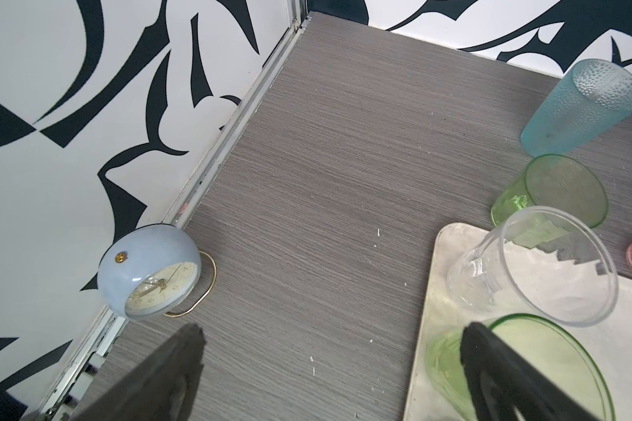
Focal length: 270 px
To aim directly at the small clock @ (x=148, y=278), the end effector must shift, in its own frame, down.
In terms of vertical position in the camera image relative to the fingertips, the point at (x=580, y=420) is further down.
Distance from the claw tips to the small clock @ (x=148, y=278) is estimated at 0.23m.
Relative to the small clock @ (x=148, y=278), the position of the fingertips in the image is lower.
